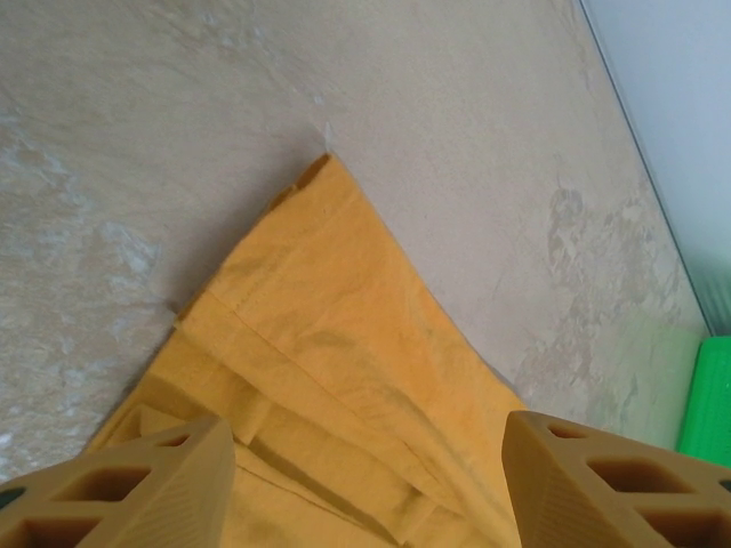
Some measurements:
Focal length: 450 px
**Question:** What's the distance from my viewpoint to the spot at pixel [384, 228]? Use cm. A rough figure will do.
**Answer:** 21 cm

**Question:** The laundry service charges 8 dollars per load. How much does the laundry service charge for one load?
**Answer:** The laundry service charges 8 dollars per load.

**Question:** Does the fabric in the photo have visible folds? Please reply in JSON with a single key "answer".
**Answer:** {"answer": "yes"}

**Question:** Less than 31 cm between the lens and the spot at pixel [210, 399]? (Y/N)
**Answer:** Y

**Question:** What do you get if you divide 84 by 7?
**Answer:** Twelve

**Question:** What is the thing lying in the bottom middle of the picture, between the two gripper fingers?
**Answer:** A folded orange-yellow cloth

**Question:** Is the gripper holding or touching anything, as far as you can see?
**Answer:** The gripper's fingers are open over a piece of folded cloth, and nothing is clearly held between them.

